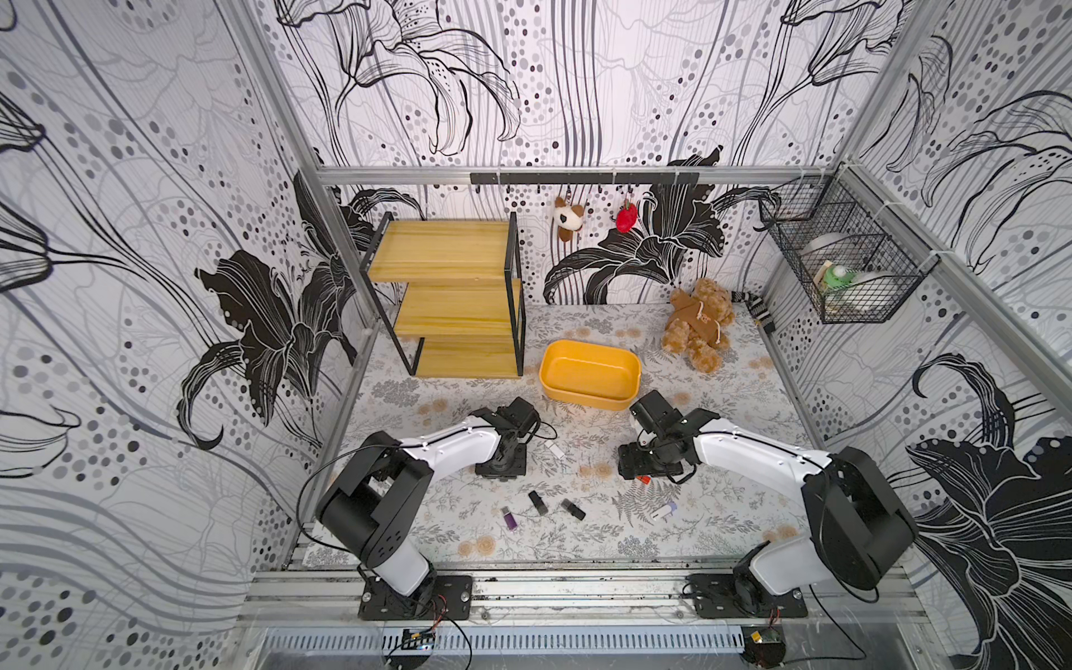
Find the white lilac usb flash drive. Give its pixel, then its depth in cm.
(670, 507), 85.2 cm
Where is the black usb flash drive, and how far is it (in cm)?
(540, 506), 85.9 cm
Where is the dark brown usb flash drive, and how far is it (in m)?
(579, 514), 0.850 m
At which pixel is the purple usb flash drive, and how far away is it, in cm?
(510, 520), 84.5 cm
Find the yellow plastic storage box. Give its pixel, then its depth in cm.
(596, 375), 107.4 cm
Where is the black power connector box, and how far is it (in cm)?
(760, 643), 72.1 cm
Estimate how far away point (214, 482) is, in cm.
69.3
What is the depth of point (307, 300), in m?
0.940
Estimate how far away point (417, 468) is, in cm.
47.3
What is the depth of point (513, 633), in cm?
72.1
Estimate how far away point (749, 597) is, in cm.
65.6
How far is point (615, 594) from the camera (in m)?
0.762
